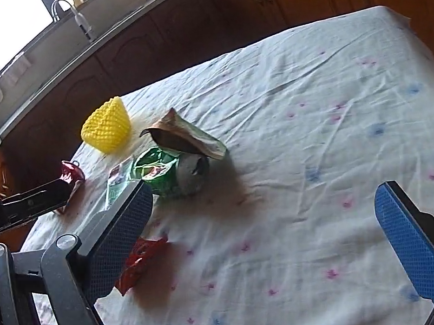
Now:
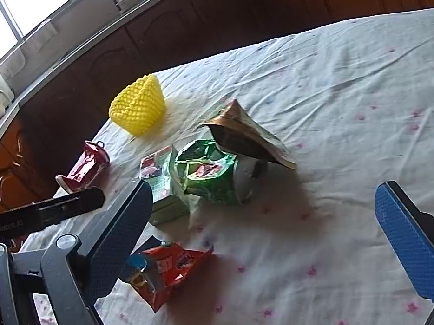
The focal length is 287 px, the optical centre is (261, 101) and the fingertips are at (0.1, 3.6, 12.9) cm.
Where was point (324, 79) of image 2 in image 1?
[262, 85]
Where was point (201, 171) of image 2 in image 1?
[153, 172]
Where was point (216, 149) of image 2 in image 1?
[167, 154]
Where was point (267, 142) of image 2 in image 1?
[197, 140]
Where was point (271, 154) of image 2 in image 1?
[199, 149]
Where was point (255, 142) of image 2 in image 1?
[185, 139]
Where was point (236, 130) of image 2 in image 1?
[169, 131]
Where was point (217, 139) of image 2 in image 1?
[157, 141]
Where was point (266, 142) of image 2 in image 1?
[196, 139]
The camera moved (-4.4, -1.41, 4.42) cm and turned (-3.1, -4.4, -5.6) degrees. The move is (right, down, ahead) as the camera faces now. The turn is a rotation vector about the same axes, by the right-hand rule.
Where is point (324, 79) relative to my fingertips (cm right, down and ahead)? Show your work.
In image 1: (262, 85)
Lens distortion: small
Corrected for the turn = (262, 85) rotated by (3.1, 4.4, 5.6) degrees = (286, 71)
Disparity in x = 286 − 324 = -38 px
Pixels from centre = 286 − 261 = 25 px
Depth = (focal length × move right − pixels from centre × move ahead) / disparity = (287 × (-4.4) − 25 × 4.42) / (-38) = (-1262.8 − 110.5) / (-38) = -1373.3 / (-38) = 36.1 cm
Right of the camera ≈ 8.1 cm
Down from the camera ≈ -2.8 cm
Offset = (right, down, depth) − fingertips = (8.1, -2.8, 36.1) − (0.1, 3.6, 12.9) = (8.0, -6.4, 23.2) cm
Between the fingers? no
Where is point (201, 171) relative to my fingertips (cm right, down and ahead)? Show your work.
In image 1: (153, 172)
Lens distortion: too large to triangulate
Estimated depth ≈ 25.3 cm
Right of the camera ≈ -5.4 cm
Down from the camera ≈ 6.4 cm
Offset = (right, down, depth) − fingertips = (-5.4, 6.4, 25.3) − (0.1, 3.6, 12.9) = (-5.5, 2.8, 12.4) cm
Between the fingers? no
